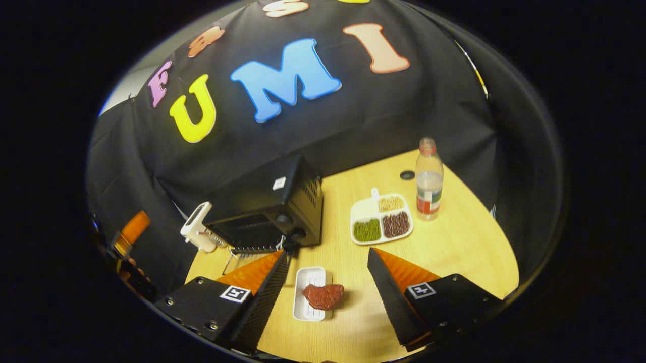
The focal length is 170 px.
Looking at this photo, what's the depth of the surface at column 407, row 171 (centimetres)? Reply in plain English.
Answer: The z-distance from the camera to the surface at column 407, row 171 is 49.6 centimetres.
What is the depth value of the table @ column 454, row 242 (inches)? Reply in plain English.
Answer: The z-distance from the camera to the table @ column 454, row 242 is 9.6 inches.
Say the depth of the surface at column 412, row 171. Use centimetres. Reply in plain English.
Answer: From the viewpoint of this photo, the surface at column 412, row 171 is 48.4 centimetres away.
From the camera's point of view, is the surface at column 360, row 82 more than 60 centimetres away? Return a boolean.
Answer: False
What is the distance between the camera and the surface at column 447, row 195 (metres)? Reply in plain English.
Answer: The z-distance from the camera to the surface at column 447, row 195 is 0.347 metres.
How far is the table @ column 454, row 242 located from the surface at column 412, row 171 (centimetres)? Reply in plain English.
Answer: The distance of the table @ column 454, row 242 from the surface at column 412, row 171 is about 30.9 centimetres.
